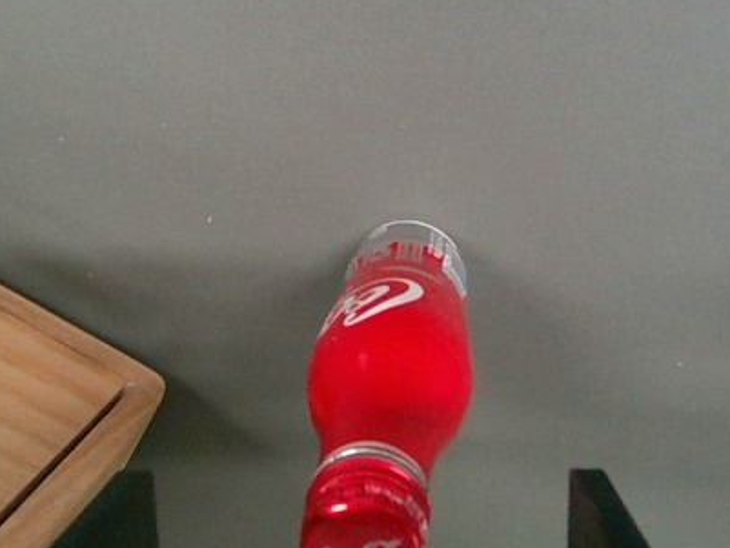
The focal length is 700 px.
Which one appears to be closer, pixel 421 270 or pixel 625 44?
pixel 421 270

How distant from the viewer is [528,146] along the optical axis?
0.981 ft

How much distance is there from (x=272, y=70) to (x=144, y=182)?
3.08 inches

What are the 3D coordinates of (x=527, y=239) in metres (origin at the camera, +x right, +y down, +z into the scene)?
(0.073, -0.016, 0.313)

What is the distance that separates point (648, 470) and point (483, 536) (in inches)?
3.57

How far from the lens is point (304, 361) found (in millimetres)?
342

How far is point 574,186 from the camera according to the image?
0.30m

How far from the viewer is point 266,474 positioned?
1.195 feet

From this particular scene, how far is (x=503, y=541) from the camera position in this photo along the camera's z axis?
367mm

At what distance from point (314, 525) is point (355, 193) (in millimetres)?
184

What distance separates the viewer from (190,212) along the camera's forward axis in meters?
0.32

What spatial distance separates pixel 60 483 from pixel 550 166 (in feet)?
0.76

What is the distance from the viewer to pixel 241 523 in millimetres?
375

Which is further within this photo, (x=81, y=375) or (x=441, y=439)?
(x=81, y=375)

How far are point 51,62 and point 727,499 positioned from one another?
38.1 cm

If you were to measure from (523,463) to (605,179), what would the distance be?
147 mm

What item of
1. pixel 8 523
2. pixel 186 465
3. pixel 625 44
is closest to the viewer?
pixel 8 523

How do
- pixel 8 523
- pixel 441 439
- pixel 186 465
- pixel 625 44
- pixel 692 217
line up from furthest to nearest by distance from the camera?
pixel 186 465, pixel 692 217, pixel 625 44, pixel 8 523, pixel 441 439

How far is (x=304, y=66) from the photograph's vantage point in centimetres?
29.6

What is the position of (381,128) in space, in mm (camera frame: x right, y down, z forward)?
(7, -63, 302)

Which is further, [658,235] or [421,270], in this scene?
[658,235]

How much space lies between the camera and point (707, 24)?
27.6 cm

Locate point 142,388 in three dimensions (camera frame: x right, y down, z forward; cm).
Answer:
(-10.2, 5.3, 33.1)
